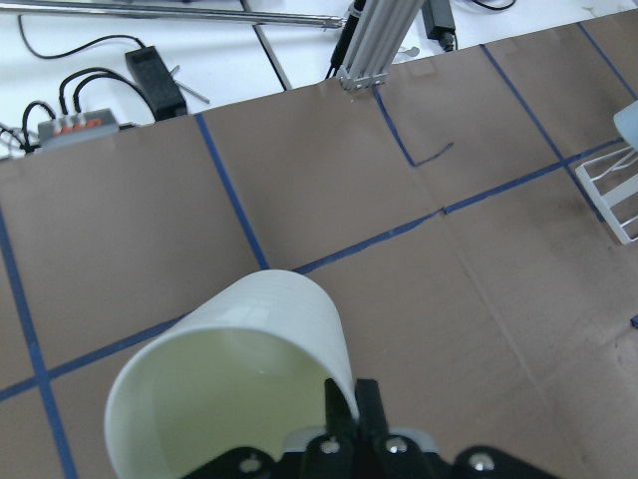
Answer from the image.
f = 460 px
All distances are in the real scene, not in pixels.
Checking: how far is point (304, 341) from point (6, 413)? It comes to 416 mm.
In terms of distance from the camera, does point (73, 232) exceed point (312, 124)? no
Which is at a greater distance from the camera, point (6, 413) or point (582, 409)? Point (582, 409) is farther.
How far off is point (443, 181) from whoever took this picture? The depth is 637 mm.
